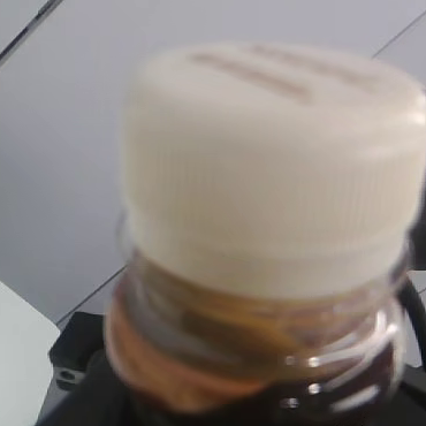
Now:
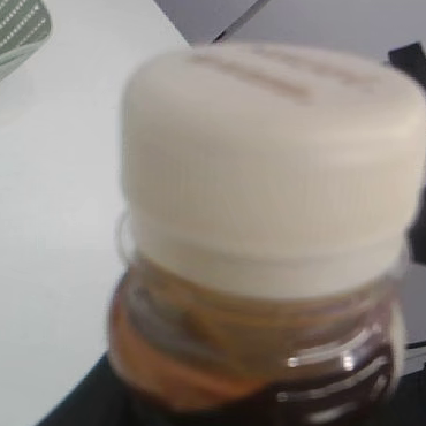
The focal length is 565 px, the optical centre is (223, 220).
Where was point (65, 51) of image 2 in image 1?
out of view
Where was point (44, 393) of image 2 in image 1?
out of view
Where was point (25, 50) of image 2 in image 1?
out of view
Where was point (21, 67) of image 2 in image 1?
out of view
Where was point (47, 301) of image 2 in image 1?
out of view
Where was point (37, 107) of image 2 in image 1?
out of view
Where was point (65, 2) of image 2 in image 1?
out of view
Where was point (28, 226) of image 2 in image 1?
out of view
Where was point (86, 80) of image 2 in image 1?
out of view
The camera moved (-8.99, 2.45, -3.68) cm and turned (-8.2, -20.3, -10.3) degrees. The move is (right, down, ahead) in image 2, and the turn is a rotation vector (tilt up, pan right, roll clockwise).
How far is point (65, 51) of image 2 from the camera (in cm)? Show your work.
In image 1: out of view, so can't triangulate
Depth ~ 60.1 cm
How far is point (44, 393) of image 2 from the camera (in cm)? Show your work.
In image 1: out of view, so can't triangulate
Depth ~ 40.9 cm
